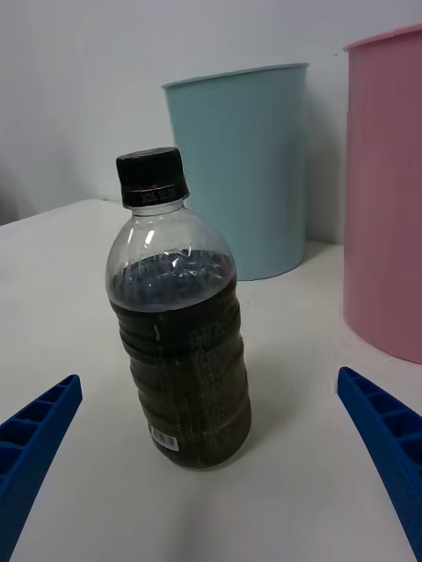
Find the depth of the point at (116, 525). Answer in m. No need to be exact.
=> 0.19m
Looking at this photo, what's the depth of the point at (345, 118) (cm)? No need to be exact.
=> 41cm
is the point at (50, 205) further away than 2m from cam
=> no
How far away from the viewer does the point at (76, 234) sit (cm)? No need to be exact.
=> 68cm
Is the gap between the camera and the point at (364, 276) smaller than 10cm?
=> no
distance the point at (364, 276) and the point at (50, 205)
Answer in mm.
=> 1100mm
